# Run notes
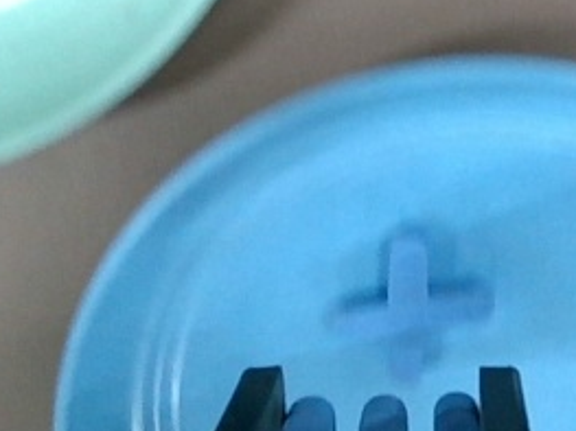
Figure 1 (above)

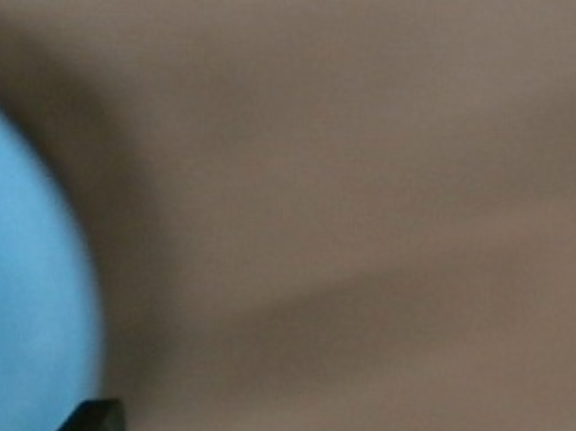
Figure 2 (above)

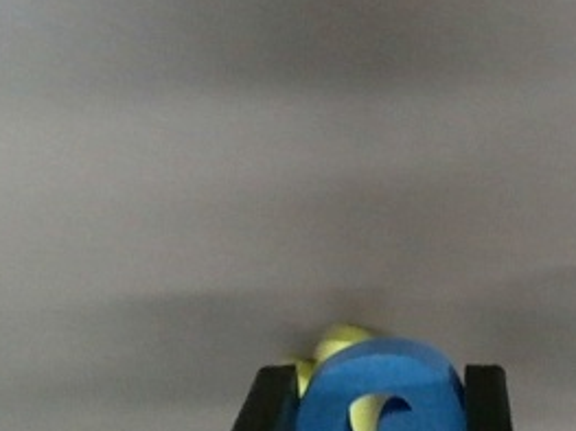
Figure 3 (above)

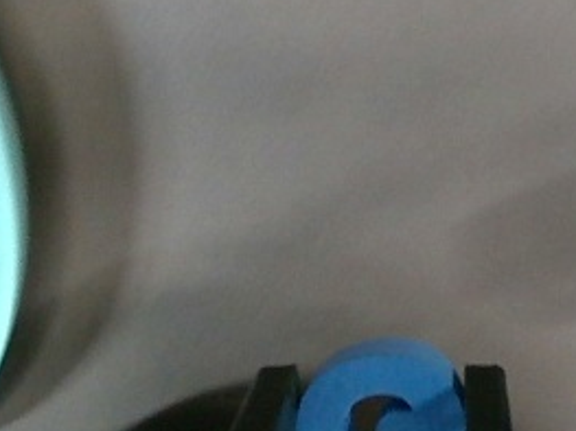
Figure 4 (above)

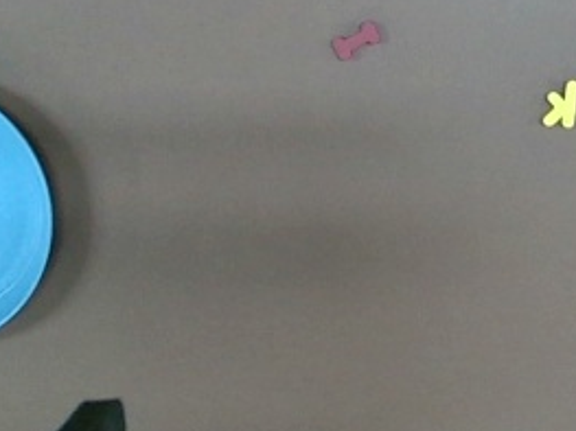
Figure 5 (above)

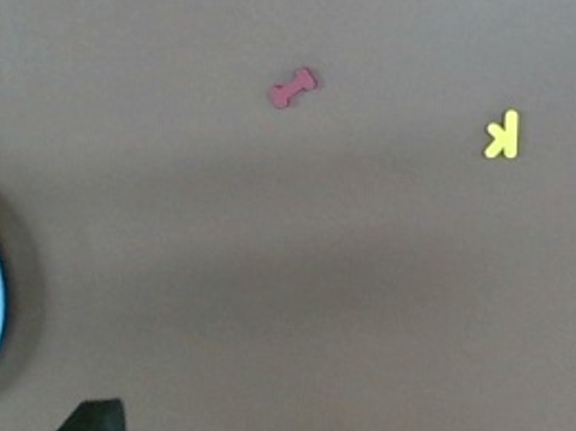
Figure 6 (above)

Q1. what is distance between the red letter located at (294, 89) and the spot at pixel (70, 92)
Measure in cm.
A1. 16.1 centimetres

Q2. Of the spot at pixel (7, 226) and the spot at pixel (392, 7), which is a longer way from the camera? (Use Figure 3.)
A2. the spot at pixel (7, 226)

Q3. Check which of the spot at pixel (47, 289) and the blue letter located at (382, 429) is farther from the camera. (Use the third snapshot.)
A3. the spot at pixel (47, 289)

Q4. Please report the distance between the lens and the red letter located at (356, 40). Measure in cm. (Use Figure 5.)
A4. 58.1 centimetres

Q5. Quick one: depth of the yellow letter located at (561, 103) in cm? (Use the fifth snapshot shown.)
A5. 56.2 centimetres

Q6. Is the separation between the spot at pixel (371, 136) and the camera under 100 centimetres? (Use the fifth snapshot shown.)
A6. yes

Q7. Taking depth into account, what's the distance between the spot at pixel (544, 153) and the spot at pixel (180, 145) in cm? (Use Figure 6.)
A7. 25.7 centimetres

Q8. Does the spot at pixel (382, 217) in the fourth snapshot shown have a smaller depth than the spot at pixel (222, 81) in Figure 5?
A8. yes

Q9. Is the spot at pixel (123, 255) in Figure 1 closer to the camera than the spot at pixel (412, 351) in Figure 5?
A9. yes

